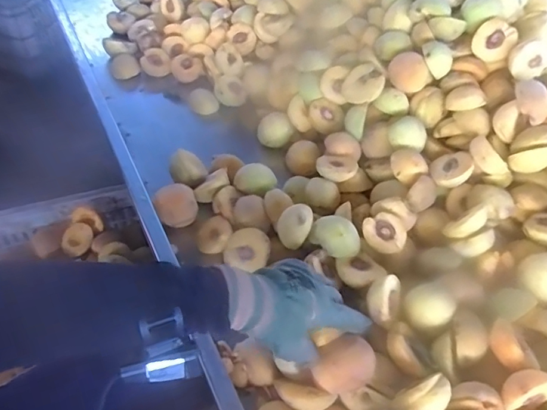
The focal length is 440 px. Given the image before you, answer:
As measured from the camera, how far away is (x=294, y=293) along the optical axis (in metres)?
0.422

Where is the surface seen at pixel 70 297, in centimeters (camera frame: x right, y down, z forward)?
(-15.8, 7.2, 34.6)

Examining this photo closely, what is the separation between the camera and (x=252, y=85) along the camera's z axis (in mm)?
849

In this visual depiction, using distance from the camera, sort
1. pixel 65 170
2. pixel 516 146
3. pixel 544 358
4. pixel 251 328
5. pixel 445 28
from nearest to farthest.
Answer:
pixel 251 328, pixel 544 358, pixel 516 146, pixel 445 28, pixel 65 170

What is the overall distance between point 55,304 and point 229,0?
76.6cm

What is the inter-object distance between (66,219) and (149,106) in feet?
0.846

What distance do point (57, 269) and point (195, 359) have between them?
14.3cm

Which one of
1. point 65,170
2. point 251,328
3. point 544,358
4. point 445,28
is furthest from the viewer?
point 65,170

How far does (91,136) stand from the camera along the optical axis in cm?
143.9

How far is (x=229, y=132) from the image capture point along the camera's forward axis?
811 mm

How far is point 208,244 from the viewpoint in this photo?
602mm

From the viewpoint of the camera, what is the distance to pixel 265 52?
89.9 cm

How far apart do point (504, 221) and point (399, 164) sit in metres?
0.167

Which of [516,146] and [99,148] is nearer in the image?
[516,146]

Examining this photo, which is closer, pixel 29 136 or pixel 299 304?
pixel 299 304

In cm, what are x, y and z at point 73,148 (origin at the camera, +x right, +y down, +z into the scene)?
(-65.0, -18.3, 144.2)

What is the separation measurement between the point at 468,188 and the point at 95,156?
1163mm

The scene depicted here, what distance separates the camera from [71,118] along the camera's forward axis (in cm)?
145.8

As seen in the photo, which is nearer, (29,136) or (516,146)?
(516,146)

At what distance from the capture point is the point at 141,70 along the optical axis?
87.7cm

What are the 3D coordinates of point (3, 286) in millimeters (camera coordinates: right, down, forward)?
(-196, 59, 323)

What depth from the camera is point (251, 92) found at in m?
0.844

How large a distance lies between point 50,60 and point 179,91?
0.875 m
